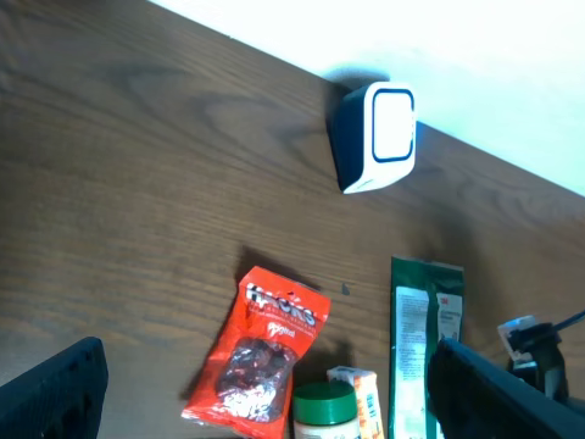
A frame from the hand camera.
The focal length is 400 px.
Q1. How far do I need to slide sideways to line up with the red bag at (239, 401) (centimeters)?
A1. Left by 2.4 centimetres.

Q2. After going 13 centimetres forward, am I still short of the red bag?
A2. Yep.

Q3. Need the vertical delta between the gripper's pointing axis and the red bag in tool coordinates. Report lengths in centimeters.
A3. Down by 24.4 centimetres.

